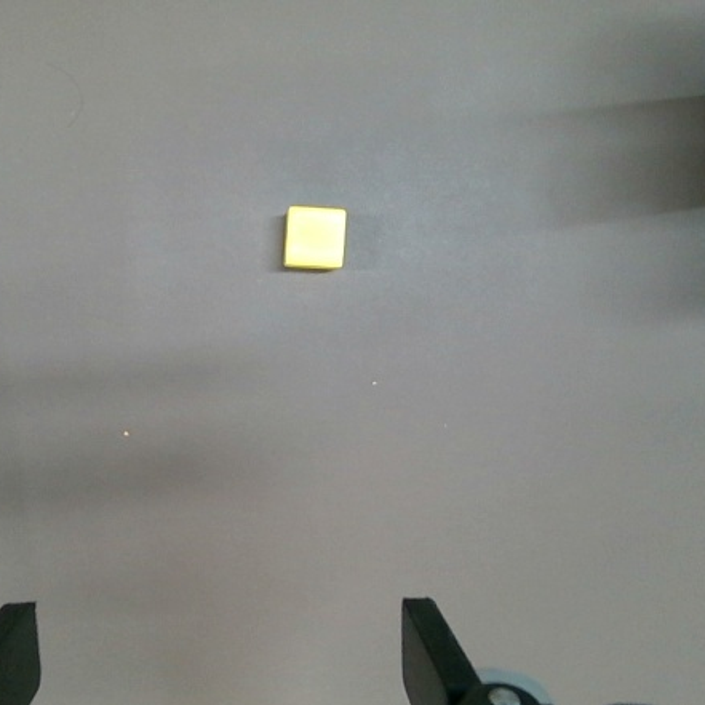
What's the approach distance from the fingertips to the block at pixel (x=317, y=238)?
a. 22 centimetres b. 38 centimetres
b. 38 centimetres
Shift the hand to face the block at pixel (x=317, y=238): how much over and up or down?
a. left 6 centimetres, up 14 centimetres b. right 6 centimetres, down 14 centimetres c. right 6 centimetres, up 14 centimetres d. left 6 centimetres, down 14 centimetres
c. right 6 centimetres, up 14 centimetres
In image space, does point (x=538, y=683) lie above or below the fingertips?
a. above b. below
b. below
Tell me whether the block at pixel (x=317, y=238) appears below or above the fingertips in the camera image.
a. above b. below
a. above
